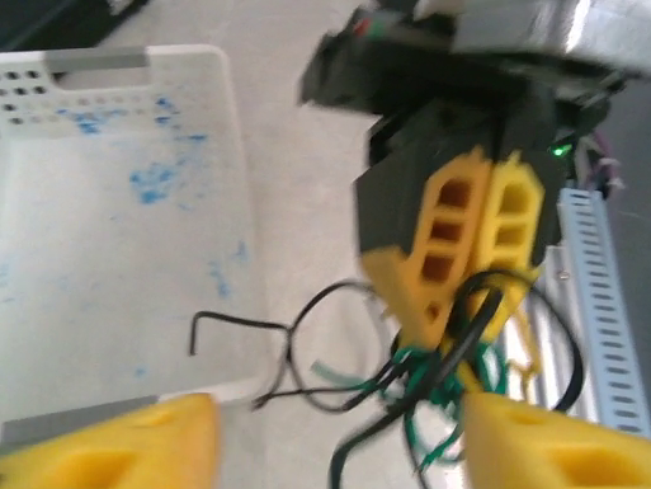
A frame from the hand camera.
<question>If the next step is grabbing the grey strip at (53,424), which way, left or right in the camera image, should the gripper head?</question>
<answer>left</answer>
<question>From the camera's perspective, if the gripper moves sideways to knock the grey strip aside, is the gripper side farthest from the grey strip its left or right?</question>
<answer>right</answer>
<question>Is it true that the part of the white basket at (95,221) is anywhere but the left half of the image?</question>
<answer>no</answer>
